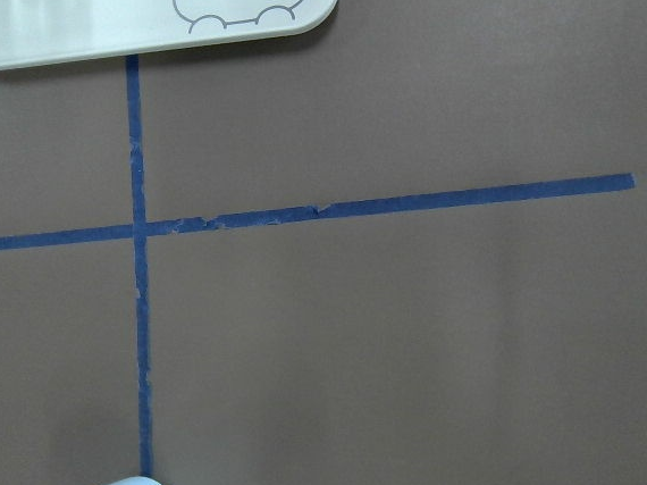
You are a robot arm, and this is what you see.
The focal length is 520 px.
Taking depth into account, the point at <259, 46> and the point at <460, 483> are 317mm apart.
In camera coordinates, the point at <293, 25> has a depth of 358mm.
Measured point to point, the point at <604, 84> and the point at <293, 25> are 204mm apart.
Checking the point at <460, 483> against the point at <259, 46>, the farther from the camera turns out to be the point at <259, 46>.
